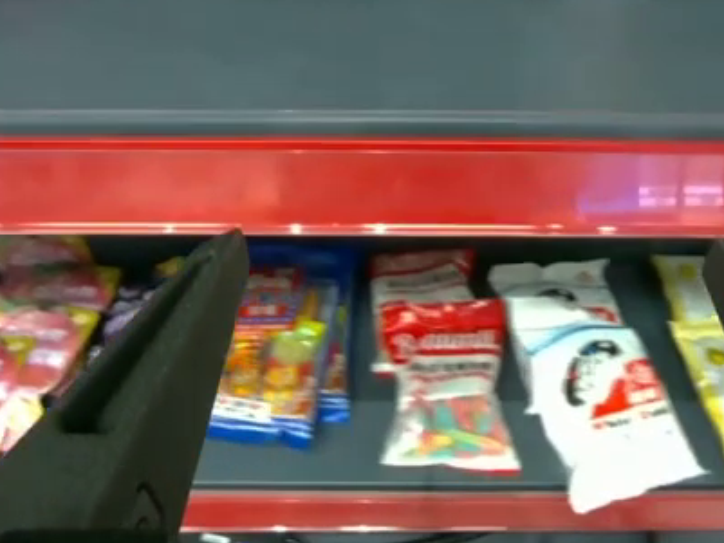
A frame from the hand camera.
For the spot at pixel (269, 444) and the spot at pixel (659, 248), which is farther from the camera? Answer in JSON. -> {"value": "spot at pixel (659, 248)"}
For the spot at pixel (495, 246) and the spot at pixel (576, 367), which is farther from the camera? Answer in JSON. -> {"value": "spot at pixel (495, 246)"}
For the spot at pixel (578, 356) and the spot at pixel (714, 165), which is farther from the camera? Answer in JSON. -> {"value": "spot at pixel (578, 356)"}
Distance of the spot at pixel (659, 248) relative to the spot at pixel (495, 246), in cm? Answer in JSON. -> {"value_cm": 19.0}
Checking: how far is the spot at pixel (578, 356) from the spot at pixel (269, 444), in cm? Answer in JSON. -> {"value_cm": 29.1}
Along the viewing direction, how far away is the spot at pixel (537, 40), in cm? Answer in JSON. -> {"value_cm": 26.7}
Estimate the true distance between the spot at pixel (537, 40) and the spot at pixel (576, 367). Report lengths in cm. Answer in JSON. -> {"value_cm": 33.0}
